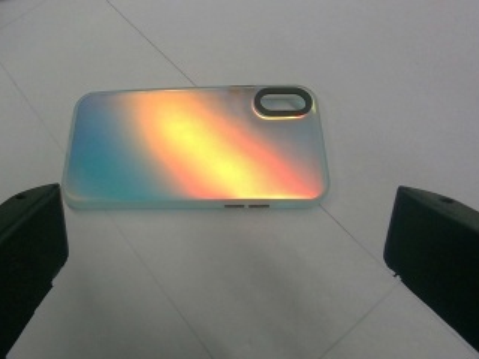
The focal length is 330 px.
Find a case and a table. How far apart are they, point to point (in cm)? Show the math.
Case: pixel (199, 150), depth ~ 18.3 cm
Table: pixel (401, 68), depth ~ 20.1 cm
Difference across the image ~ 13.7 cm
Depth difference = 20.1 - 18.3 = 1.8 cm
Straight-line distance = sqrt(difference across the image**2 + depth difference**2) = sqrt(13.7**2 + 1.8**2) = 13.8 cm
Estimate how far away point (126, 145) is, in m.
0.19
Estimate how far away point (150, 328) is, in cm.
16.2
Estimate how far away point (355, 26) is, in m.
0.22
